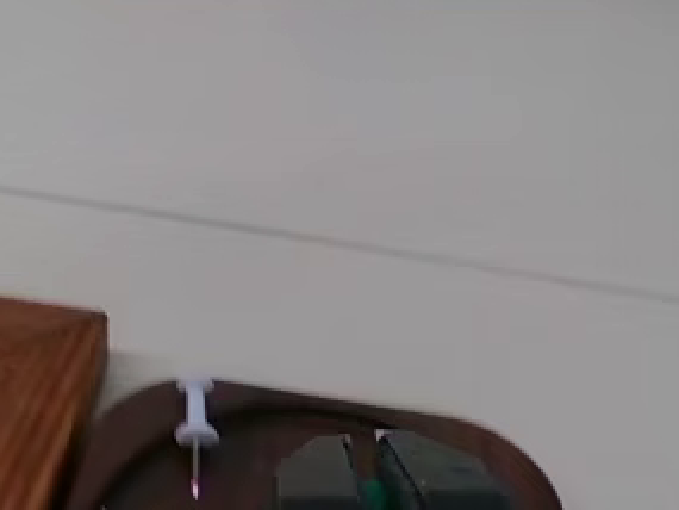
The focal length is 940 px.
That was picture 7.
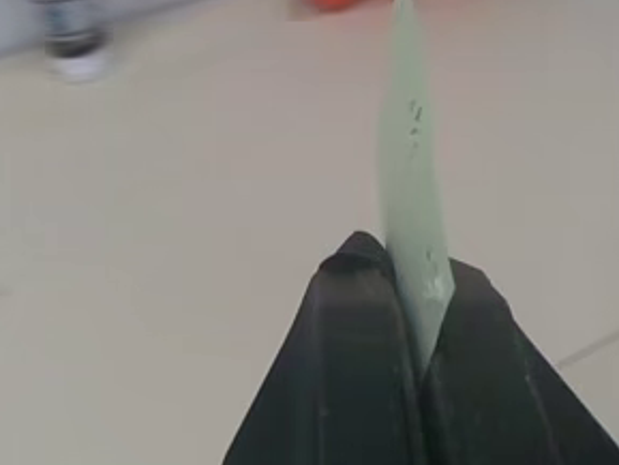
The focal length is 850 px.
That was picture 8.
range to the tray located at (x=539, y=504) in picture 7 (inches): 7.1
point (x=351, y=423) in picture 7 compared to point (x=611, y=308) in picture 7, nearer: point (x=351, y=423) in picture 7
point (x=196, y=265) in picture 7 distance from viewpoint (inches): 9.3
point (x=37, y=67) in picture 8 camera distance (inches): 21.1
